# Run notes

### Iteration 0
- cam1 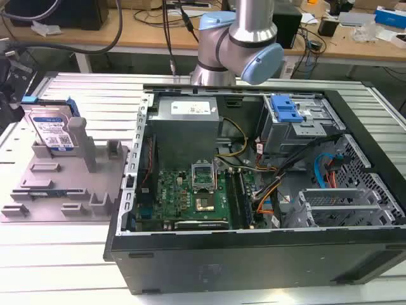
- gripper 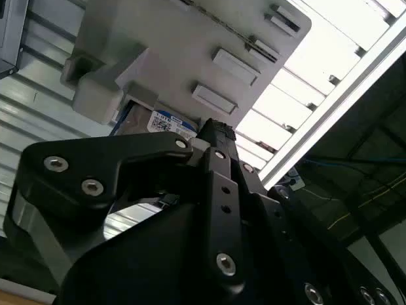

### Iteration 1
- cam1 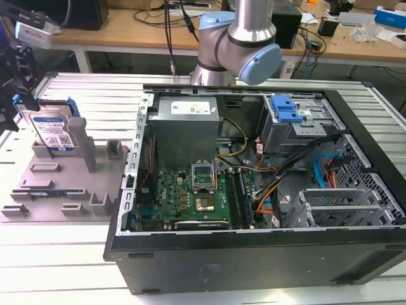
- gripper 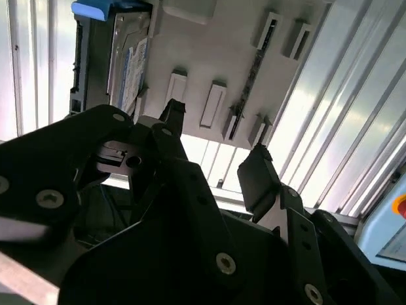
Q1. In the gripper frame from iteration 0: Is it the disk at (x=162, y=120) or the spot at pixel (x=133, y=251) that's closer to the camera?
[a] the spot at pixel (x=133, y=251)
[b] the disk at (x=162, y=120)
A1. a

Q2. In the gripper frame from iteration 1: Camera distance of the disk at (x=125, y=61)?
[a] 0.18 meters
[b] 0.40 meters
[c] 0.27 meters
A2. a

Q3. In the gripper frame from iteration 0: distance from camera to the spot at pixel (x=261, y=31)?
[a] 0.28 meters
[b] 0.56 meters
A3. a

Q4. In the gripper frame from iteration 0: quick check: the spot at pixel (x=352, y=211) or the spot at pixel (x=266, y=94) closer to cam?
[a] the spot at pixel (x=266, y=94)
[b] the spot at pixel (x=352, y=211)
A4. a

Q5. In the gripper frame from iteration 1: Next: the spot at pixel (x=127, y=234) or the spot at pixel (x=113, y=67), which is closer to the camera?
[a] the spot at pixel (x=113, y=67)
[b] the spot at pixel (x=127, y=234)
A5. b

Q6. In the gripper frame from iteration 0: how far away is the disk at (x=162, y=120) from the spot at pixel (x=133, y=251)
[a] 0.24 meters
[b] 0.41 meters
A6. a

